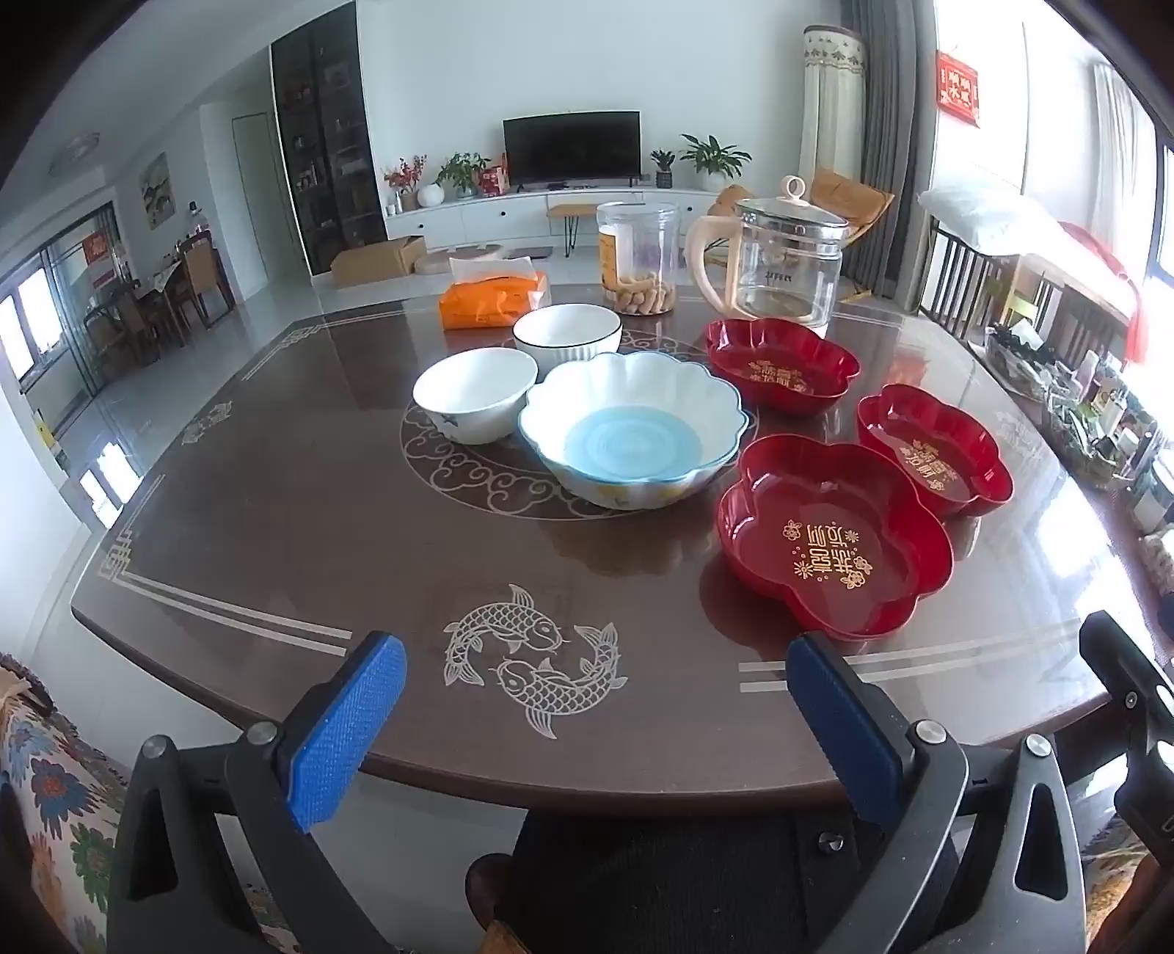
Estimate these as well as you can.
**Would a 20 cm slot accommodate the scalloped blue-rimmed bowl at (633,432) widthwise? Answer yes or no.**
Yes

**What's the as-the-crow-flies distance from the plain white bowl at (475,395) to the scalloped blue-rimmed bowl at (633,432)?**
15.5 cm

